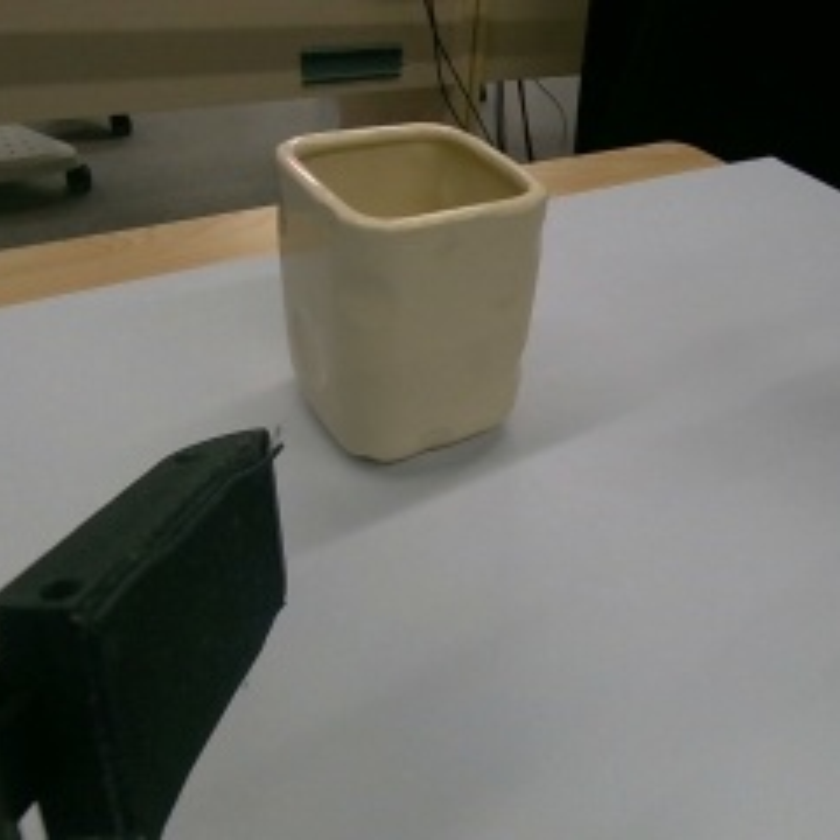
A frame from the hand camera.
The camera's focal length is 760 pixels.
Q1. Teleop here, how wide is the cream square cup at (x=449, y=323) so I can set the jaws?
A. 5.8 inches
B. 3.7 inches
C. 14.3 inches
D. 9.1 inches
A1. B. 3.7 inches

